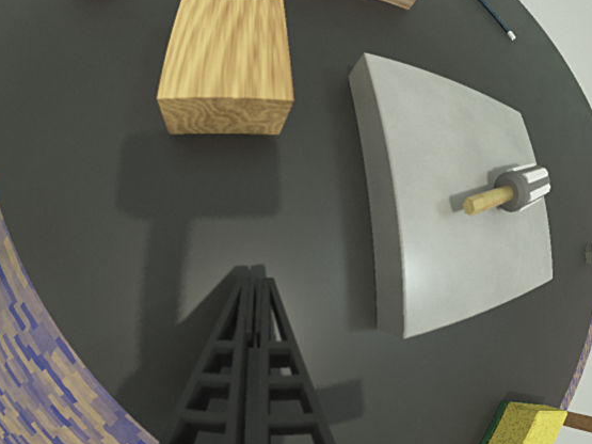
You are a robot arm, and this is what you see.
How far is the box at 425,192 from me, looking through this camera? Reply in plain English.
=> As far as I can tell, the box at 425,192 is 11.0 centimeters from the camera.
Does the gap between the lens and the surface at 113,25 exceed 6 centimeters? Yes or no?
=> Yes.
Calculate the distance from the surface at 398,344 to the screwdriver at 512,190. Reply in plain English.
=> Taking depth into account, the surface at 398,344 and the screwdriver at 512,190 are 9.9 centimeters apart.
